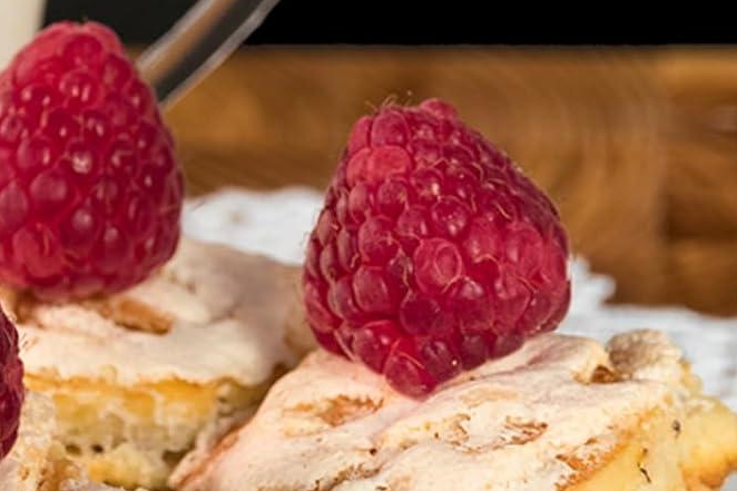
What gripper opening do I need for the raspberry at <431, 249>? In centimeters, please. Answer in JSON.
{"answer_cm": 2.6}
